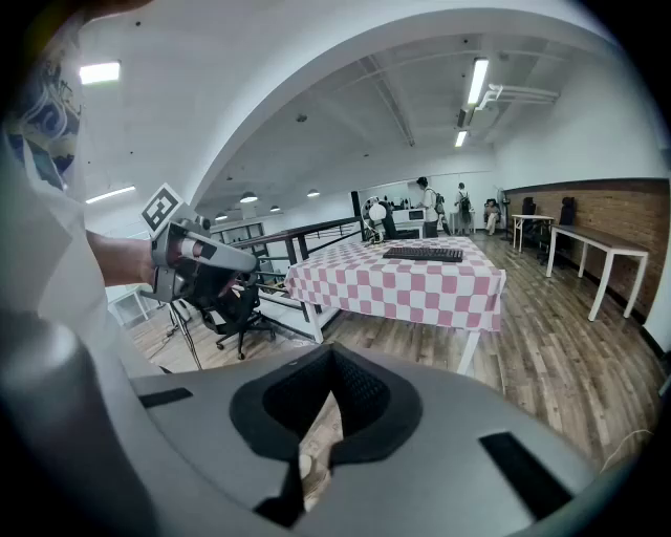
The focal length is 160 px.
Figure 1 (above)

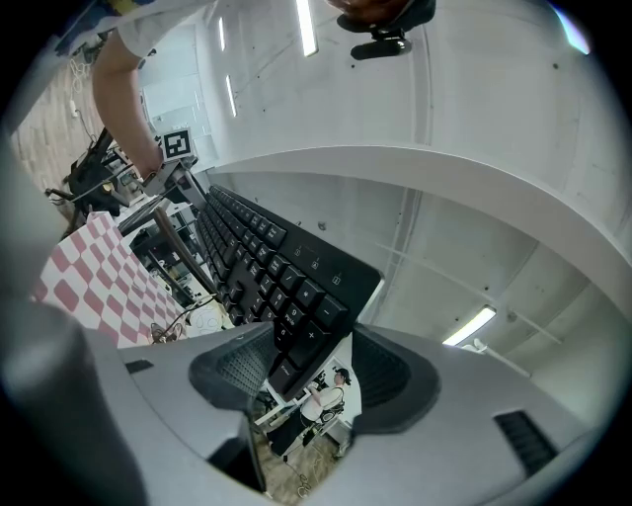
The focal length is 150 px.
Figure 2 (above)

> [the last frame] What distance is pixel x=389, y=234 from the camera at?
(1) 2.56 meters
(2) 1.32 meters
1
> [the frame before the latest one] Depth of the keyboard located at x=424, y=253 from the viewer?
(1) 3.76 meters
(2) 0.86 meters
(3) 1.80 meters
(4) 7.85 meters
2
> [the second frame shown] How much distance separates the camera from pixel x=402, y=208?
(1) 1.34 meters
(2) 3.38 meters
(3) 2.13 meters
3
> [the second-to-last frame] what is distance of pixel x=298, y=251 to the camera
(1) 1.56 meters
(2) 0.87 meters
1
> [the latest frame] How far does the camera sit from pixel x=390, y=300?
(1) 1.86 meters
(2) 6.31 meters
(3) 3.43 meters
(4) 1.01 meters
3
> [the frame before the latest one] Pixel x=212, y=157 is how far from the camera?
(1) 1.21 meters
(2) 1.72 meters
2
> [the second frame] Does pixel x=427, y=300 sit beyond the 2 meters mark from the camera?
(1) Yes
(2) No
1
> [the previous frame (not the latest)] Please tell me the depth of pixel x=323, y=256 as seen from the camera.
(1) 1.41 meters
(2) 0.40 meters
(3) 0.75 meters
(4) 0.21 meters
1
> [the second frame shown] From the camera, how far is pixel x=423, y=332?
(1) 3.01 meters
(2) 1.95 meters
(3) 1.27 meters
1
